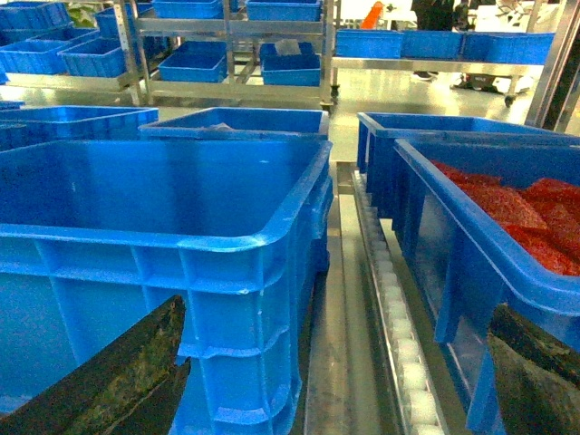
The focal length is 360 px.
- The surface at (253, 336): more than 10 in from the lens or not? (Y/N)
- N
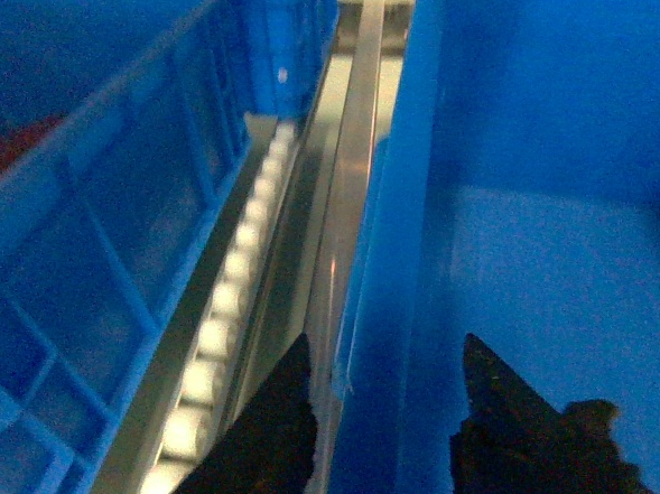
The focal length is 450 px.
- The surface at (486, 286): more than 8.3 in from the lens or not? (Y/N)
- Y
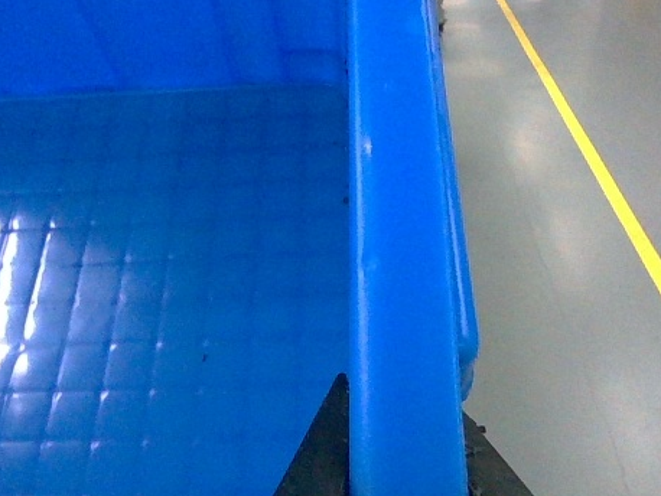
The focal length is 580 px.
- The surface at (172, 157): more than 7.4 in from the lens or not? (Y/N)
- Y
